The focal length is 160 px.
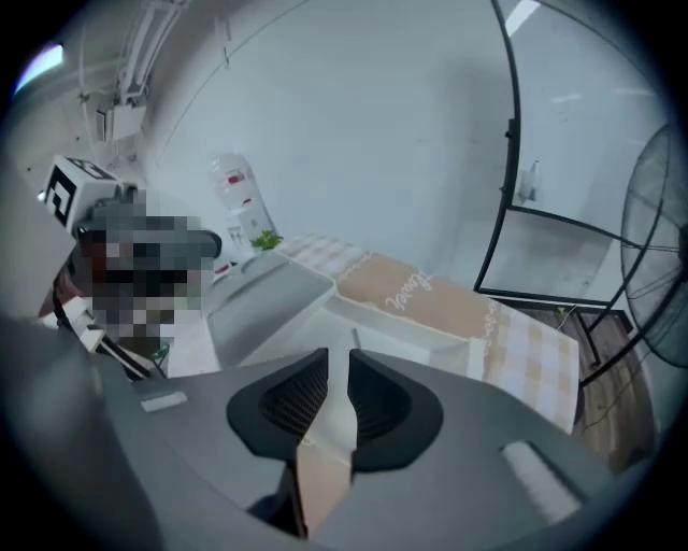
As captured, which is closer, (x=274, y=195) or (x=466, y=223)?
(x=466, y=223)

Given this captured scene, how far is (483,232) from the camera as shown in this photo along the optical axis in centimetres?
73.3

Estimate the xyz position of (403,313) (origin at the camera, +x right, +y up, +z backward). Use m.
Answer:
(0.108, -0.074, -0.275)

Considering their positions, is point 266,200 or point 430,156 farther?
point 266,200

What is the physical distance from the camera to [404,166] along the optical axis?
731mm

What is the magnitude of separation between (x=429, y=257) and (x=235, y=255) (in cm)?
181.3

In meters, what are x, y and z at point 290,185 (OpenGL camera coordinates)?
(-0.386, 0.638, -1.088)

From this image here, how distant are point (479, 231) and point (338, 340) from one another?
3.213 feet

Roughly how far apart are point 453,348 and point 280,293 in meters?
0.258

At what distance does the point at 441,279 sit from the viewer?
32.0cm

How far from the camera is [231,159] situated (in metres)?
0.995

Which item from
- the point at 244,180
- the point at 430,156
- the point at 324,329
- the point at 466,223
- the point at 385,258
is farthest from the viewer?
the point at 244,180

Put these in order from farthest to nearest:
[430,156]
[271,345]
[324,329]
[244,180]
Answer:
[244,180], [430,156], [324,329], [271,345]

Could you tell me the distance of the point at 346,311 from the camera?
25.6 centimetres

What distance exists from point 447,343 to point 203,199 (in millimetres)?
2111

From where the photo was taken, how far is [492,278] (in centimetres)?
83.4

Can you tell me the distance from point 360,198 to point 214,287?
2.950 ft

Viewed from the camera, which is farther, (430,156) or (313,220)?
(313,220)

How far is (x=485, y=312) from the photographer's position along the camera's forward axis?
0.231 meters

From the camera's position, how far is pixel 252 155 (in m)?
1.033

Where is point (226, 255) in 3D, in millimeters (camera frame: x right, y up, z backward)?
(-1395, 197, -1693)

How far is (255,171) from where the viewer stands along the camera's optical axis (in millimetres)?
1124

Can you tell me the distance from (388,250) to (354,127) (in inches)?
30.47
